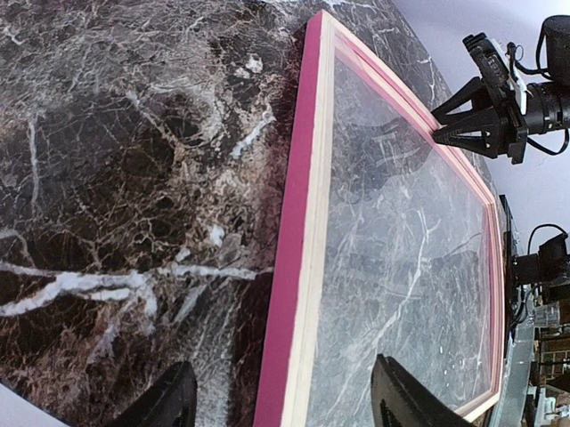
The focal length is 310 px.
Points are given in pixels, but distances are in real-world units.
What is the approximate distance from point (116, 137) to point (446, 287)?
0.30 metres

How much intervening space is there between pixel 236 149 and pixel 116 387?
4.73 inches

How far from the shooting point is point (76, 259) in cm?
9.3

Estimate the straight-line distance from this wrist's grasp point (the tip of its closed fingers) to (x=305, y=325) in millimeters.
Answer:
37

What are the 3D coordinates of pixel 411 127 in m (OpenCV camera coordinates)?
(0.143, -0.093, 0.298)

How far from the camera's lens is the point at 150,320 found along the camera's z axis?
0.11 m

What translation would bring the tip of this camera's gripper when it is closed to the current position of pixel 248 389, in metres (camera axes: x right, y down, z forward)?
(-0.016, 0.025, 0.030)

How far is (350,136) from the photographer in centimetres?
21.5

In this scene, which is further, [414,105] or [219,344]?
[414,105]

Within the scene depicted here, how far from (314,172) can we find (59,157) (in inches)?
4.64

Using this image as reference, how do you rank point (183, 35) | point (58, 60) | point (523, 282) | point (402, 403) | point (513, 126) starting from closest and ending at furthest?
point (402, 403) < point (58, 60) < point (183, 35) < point (513, 126) < point (523, 282)

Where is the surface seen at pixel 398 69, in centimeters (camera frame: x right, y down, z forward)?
(14.7, -17.6, 32.4)

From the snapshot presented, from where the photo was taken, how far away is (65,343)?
0.273 ft

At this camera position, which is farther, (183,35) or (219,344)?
(183,35)

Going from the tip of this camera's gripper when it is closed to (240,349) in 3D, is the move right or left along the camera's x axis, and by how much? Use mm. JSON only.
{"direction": "left", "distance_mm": 19}

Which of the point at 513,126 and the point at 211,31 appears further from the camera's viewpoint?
the point at 513,126

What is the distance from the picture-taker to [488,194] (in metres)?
0.42

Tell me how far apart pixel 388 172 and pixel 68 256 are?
0.751ft

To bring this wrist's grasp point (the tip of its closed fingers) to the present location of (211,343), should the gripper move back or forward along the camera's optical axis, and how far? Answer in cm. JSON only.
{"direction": "forward", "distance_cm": 2.6}

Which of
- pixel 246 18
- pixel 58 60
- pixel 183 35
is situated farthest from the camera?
pixel 246 18

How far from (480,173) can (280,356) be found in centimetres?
53.6

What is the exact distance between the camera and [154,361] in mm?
102

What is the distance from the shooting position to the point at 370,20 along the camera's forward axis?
32.2 cm

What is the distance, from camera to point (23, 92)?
88mm

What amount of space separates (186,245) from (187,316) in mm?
29

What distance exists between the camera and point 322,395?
0.15 meters

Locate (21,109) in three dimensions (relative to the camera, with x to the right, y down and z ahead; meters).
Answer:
(-0.102, -0.042, 0.087)
